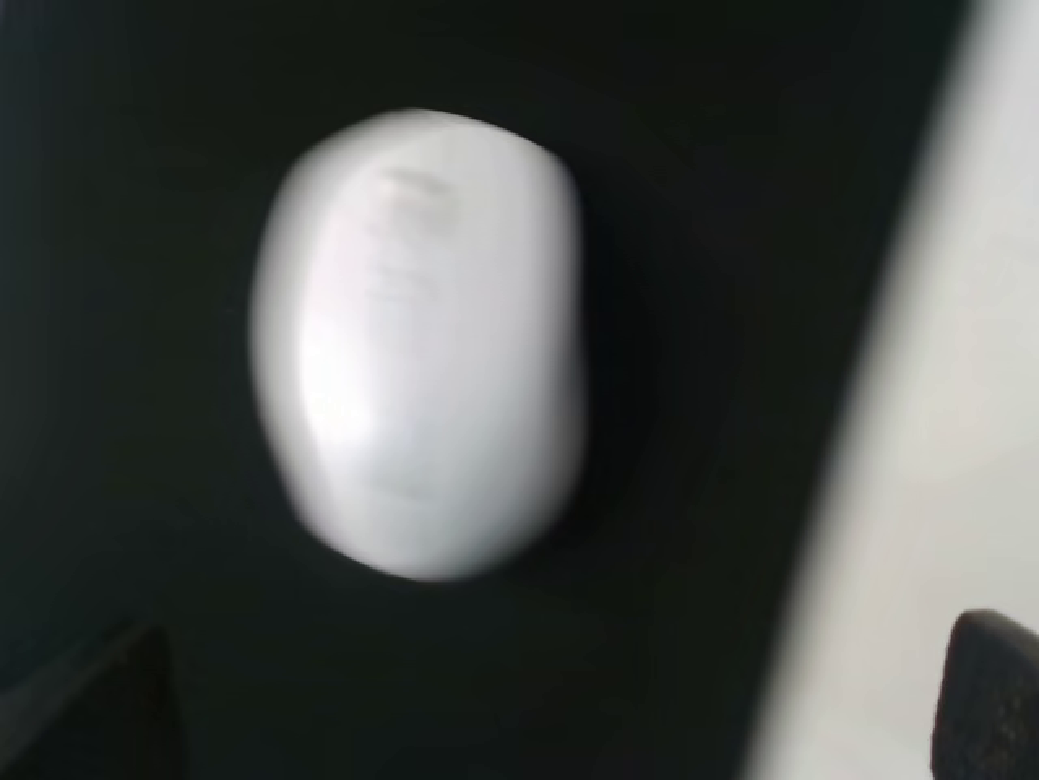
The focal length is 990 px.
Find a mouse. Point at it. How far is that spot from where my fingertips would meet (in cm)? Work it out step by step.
Where the fingertips would meet: pixel (543, 637), depth ≈ 12.0 cm
Mouse: pixel (419, 342), depth ≈ 21.8 cm
Forward = object depth - fingertip depth = 21.8 - 12.0 = 9.8 cm
Right of the fingertips ≈ -2.5 cm
Down from the fingertips ≈ -4.1 cm
Distance = sqrt(forward^2 + right^2 + down^2) = sqrt(9.8^2 + (-2.5)^2 + (-4.1)^2) = 10.9 cm
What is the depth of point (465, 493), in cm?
22.3
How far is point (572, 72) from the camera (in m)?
0.24
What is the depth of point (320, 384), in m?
0.23
